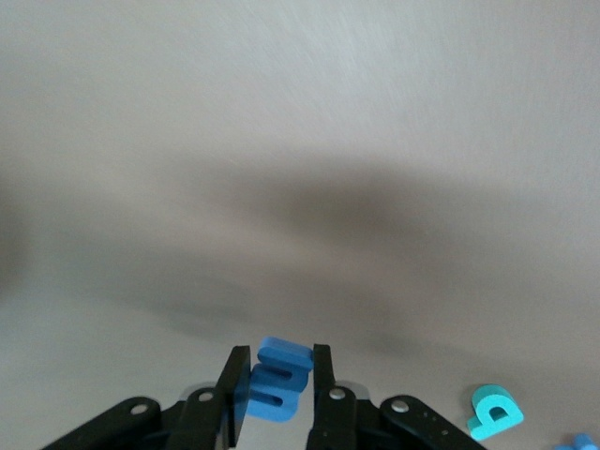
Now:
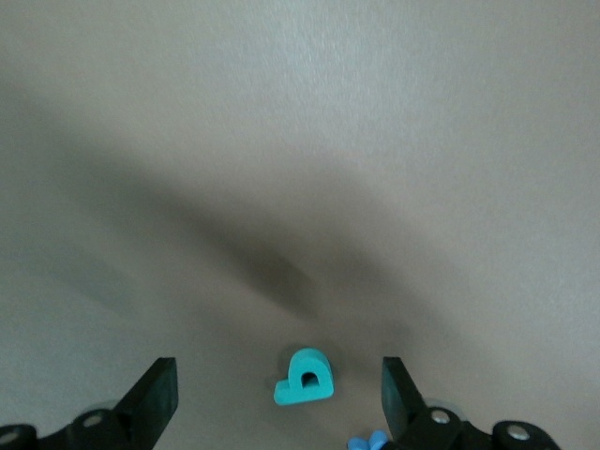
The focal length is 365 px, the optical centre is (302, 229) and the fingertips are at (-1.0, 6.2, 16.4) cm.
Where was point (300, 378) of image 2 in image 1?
[488, 413]
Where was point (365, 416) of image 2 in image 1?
[560, 427]
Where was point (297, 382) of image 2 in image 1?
[487, 417]
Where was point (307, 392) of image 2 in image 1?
[499, 423]
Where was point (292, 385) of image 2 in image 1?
[484, 421]
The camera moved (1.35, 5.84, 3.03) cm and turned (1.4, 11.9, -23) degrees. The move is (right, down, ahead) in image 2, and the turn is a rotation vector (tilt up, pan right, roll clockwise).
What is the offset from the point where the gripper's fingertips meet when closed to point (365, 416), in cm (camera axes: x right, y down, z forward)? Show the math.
In image 1: (560, 427)
Lens distortion: small
Without the rotation = (560, 427) rotated by (-1.4, -11.9, 23) degrees = (377, 485)
Disparity in y = 485 - 416 = 69 px
Pixels from centre = 485 - 229 = 256 px
Depth = (focal length * move down - pixels from centre * move ahead) / disparity = (365 * 5.84 - 256 * 3.03) / 69 = (2131.6 - 775.68) / 69 = 1355.92 / 69 = 19.7 cm
Right of the camera ≈ 3.4 cm
Down from the camera ≈ 10.3 cm
Offset = (right, down, depth) - fingertips = (3.4, 10.3, 19.7) - (-1.0, 6.2, 16.4) = (4.4, 4.1, 3.3) cm
Would closing now pinch that exact spot? no
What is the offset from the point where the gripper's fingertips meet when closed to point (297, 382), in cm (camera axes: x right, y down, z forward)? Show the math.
In image 1: (487, 417)
Lens distortion: small
Without the rotation = (487, 417) rotated by (-1.4, -11.9, 23) degrees = (320, 458)
Disparity in y = 458 - 382 = 76 px
Pixels from centre = 458 - 229 = 229 px
Depth = (focal length * move down - pixels from centre * move ahead) / disparity = (365 * 5.84 - 229 * 3.03) / 76 = (2131.6 - 693.87) / 76 = 1437.73 / 76 = 18.9 cm
Right of the camera = (x - centre x) * depth / focal length = (297 - 302) * 18.9 / 365 = -0.3 cm
Down from the camera = (y - centre y) * depth / focal length = (382 - 229) * 18.9 / 365 = 7.9 cm
Offset = (right, down, depth) - fingertips = (-0.3, 7.9, 18.9) - (-1.0, 6.2, 16.4) = (0.7, 1.7, 2.5) cm
Would closing now pinch that exact spot? no
